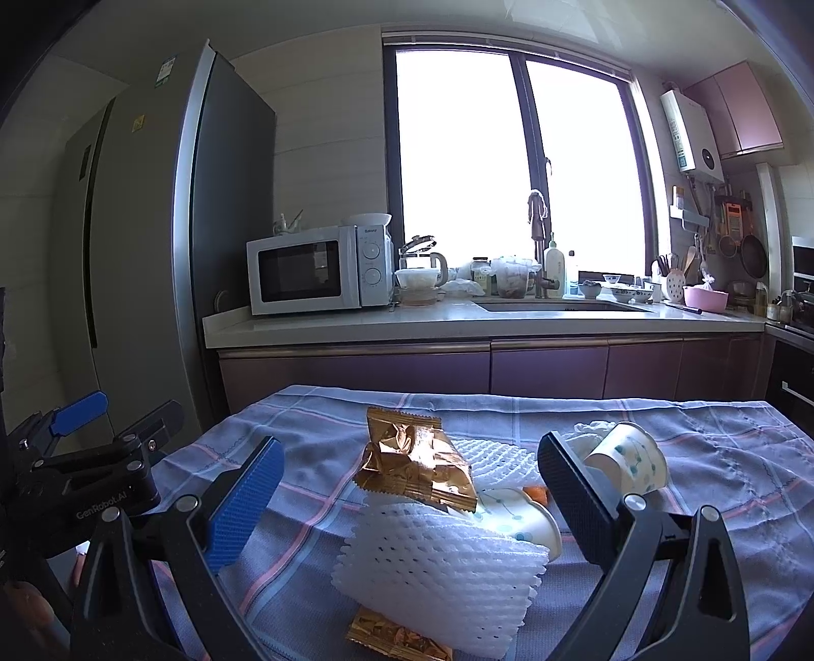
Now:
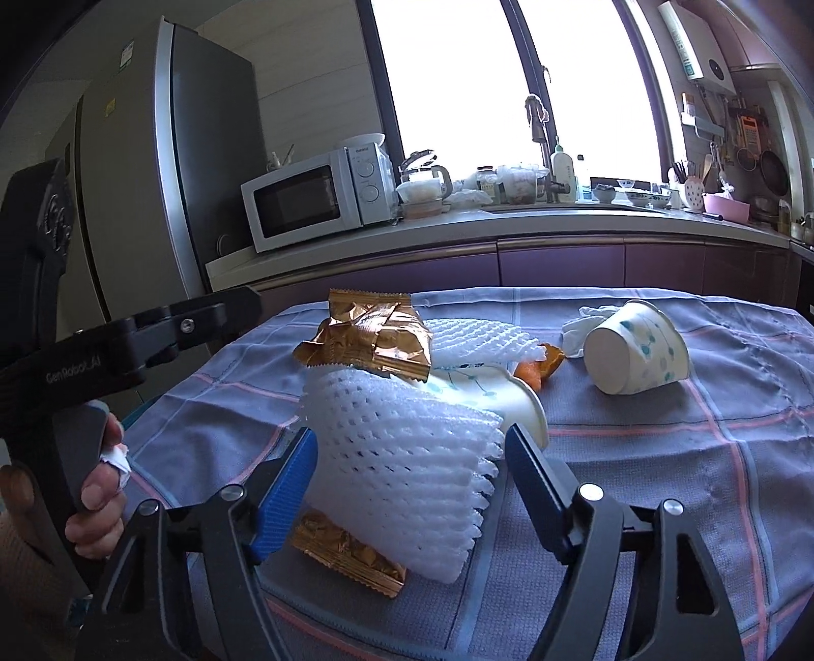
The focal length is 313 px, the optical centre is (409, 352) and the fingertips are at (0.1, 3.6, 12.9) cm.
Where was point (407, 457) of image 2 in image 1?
[477, 578]
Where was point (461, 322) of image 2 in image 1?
[480, 443]
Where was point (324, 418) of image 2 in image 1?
[391, 542]
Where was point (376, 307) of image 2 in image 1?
[413, 431]
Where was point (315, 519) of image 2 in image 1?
[371, 619]
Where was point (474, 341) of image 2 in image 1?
[500, 472]
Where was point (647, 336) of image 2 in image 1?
[635, 458]
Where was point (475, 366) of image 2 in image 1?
[499, 489]
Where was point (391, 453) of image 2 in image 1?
[462, 574]
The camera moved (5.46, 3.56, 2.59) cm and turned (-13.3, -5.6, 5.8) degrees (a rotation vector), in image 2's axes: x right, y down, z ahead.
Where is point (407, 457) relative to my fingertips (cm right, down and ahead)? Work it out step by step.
Same point in image 1: (477, 578)
Lens distortion: too large to triangulate
Depth ≈ 11.2 cm
Right of the camera = (x - centre x) × depth / focal length = (407 - 409) × 11.2 / 313 = -0.1 cm
Down from the camera = (y - centre y) × depth / focal length = (457 - 352) × 11.2 / 313 = 3.8 cm
From the fingertips = (right, down, depth) - fingertips = (-0.1, 3.8, 11.2) - (0.1, 3.6, 12.9) = (-0.2, 0.2, -1.7) cm
Is that point where the fingertips would close? yes
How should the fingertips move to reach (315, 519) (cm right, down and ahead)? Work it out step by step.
Same point in image 1: (371, 619)
Lens distortion: too large to triangulate
Depth ≈ 14.0 cm
Right of the camera ≈ -4.8 cm
Down from the camera ≈ 8.6 cm
From the fingertips = (right, down, depth) - fingertips = (-4.8, 8.6, 14.0) - (0.1, 3.6, 12.9) = (-4.9, 5.0, 1.1) cm
Is that point where the fingertips would close? no
